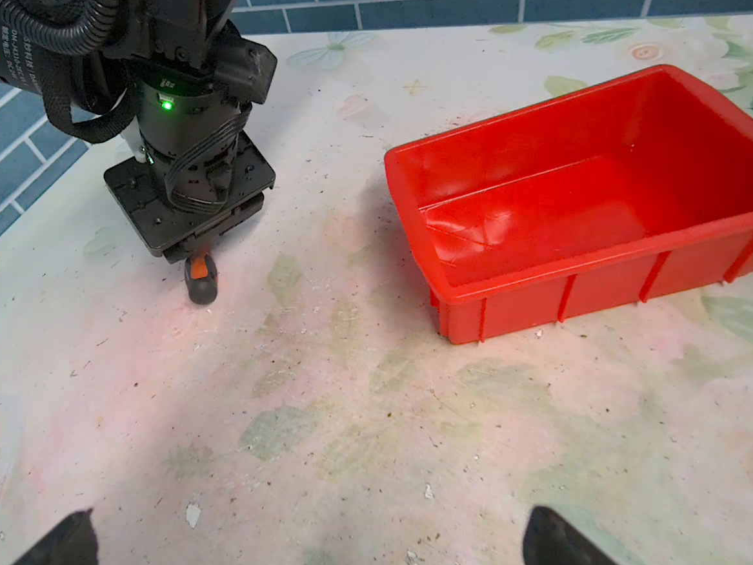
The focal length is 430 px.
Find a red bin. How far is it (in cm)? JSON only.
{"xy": [621, 194], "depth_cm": 30.9}
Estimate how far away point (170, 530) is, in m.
0.250
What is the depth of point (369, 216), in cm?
36.1
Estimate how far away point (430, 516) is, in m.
0.222
